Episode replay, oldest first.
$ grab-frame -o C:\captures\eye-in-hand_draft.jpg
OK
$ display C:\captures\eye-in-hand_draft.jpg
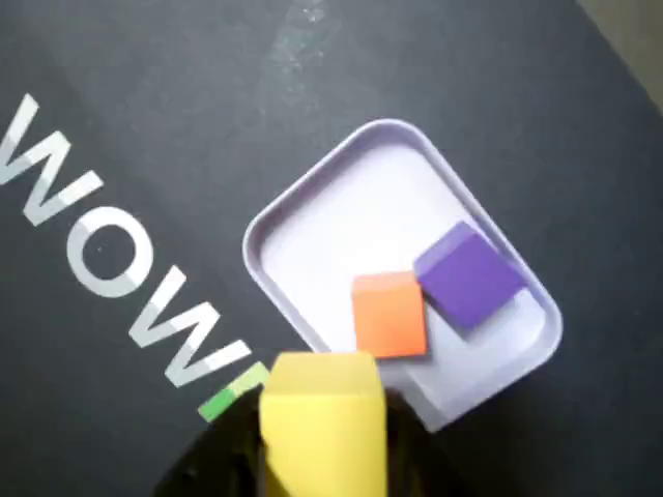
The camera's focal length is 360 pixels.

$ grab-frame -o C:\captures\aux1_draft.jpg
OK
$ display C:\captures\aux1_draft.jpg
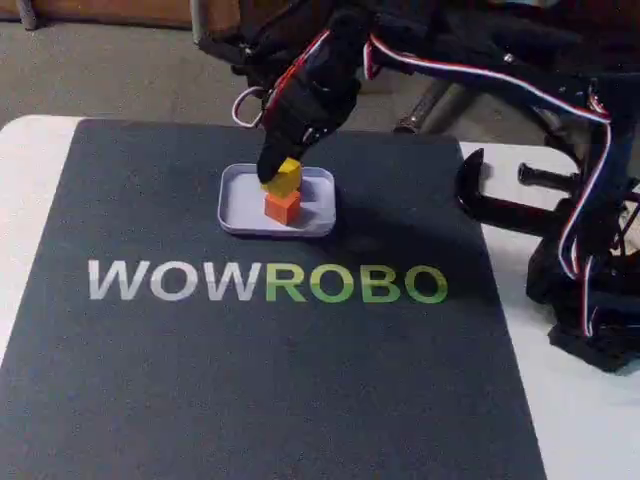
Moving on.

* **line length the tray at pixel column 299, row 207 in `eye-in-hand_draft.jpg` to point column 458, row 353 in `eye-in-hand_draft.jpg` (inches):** 3.7
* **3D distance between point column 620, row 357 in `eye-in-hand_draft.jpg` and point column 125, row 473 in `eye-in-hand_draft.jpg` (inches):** 9.6
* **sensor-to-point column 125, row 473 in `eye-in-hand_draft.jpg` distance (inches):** 7.4
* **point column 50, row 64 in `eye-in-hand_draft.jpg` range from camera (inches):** 6.2
